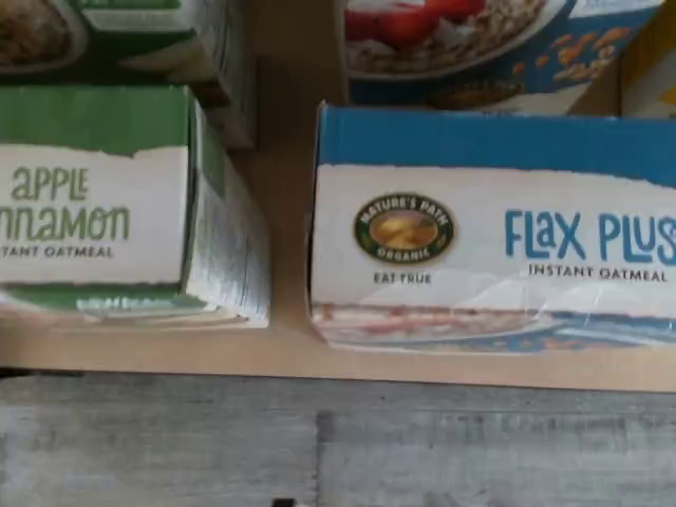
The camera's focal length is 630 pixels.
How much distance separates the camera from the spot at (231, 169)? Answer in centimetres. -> Approximately 25.6 centimetres.
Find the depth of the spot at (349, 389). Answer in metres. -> Roughly 0.460 metres.
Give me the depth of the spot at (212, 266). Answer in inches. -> Approximately 8.6 inches.
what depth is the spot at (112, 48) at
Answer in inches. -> That's 10.3 inches.
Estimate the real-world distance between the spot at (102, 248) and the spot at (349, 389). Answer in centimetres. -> That's roughly 29.8 centimetres.
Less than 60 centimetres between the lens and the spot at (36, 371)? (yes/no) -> yes
